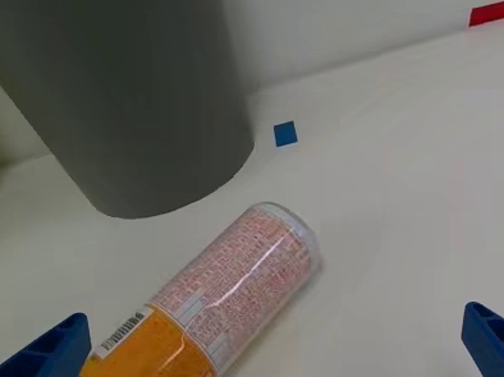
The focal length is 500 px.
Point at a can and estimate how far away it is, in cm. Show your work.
Pixel: (204, 323)
Endpoints: (165, 285), (240, 353)
Size in pixels = sqrt((240 - 165)**2 + (353 - 285)**2) = 101 px
Real size ~ 5.0 cm
Depth = focal length * real size / size in pixels = 500 * 5.0 / 101 = 24.8 cm
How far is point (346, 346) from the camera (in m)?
0.258
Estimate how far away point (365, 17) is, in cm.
50.9
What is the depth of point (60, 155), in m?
0.377
